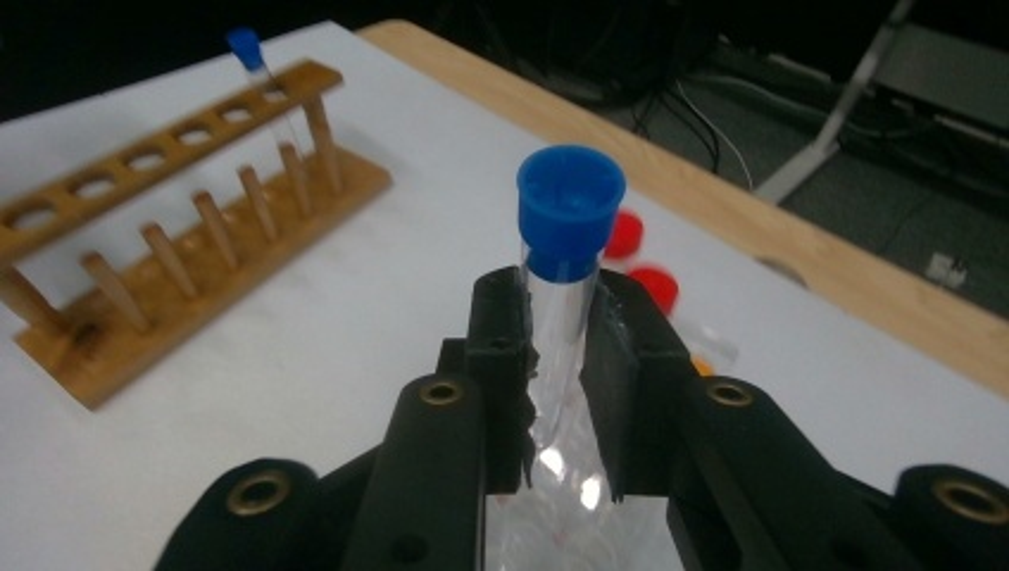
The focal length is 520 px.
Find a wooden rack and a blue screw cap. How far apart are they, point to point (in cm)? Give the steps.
Wooden rack: at (96, 339), depth: about 28.8 cm
Blue screw cap: at (572, 184), depth: about 6.6 cm
Difference in the image plane: about 24.1 cm
Depth difference = 28.8 - 6.6 = 22.2 cm
Total distance = sqrt(difference in the image plane^2 + depth difference^2) = sqrt(24.1^2 + 22.2^2) = 32.8 cm
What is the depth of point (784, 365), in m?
0.314
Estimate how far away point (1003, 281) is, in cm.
123.7
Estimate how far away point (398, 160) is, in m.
0.433
